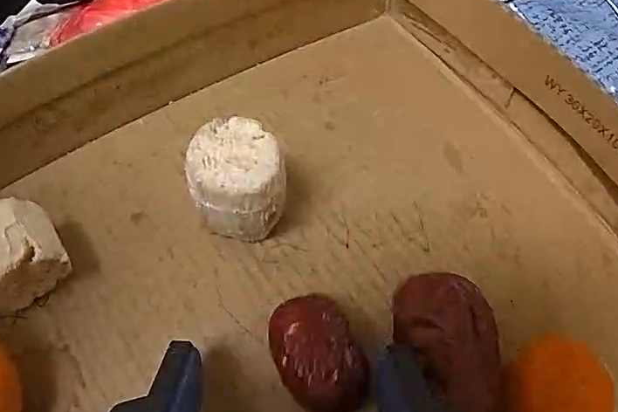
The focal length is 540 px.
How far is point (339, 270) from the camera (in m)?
0.151
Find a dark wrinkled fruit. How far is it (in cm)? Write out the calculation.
Position in the image: (319, 360)
Edges: (280, 375), (354, 339)
Span in the image = √((354 - 280)² + (375 - 339)²) = 82 px
Actual span ≈ 1.9 cm
Distance from the camera = focal length · actual span / span in the image = 540 · 1.9 / 82 = 12.5 cm
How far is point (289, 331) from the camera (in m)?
0.124
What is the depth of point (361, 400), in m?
0.124
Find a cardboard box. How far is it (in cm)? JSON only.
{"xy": [441, 140], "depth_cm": 17.8}
